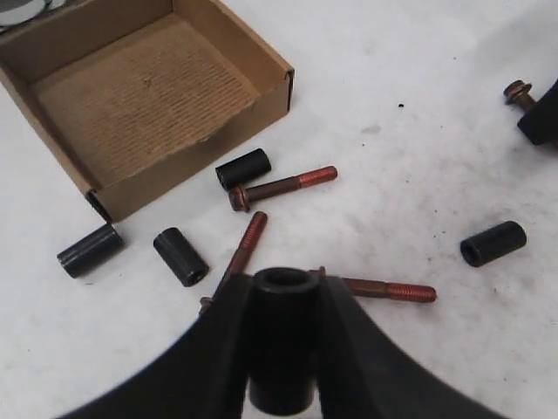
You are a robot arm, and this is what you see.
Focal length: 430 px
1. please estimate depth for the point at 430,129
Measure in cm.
31.5 cm
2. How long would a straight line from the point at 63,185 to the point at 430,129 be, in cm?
25.9 cm
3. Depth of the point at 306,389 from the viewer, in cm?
11.1 cm
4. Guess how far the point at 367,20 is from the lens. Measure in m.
0.374 m
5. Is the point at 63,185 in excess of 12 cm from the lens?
yes
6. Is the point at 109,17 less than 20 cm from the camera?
no
